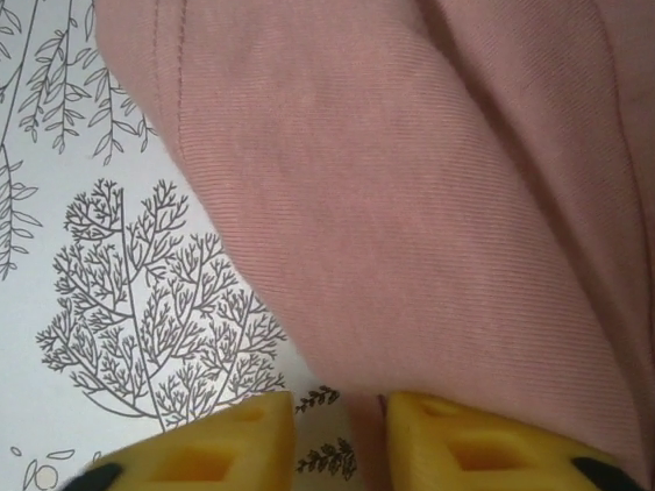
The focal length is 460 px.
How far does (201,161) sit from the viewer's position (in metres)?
0.094

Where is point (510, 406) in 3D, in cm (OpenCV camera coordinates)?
(3.1, 2.8, 7.7)

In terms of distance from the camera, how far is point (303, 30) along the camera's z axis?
93 millimetres

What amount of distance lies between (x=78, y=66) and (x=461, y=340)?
0.109 metres

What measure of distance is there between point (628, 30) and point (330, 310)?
0.284 ft

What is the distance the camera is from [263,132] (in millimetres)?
92

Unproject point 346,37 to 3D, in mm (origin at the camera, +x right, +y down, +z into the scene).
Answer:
(4, -42, 90)

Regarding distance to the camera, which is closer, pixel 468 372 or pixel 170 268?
pixel 468 372

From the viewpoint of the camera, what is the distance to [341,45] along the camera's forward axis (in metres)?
0.090

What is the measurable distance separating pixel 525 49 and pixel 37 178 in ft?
0.379

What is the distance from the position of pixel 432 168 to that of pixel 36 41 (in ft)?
0.340

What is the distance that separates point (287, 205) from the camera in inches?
3.60

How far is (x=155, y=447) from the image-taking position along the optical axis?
0.228 ft

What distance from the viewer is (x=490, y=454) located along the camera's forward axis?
72mm

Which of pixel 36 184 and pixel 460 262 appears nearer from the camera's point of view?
pixel 460 262

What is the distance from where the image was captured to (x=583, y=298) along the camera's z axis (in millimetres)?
80

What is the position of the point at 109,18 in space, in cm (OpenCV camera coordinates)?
(-4.8, -5.0, 10.0)

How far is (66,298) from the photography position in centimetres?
10.9

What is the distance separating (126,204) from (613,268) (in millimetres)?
107

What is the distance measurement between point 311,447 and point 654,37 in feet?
0.373
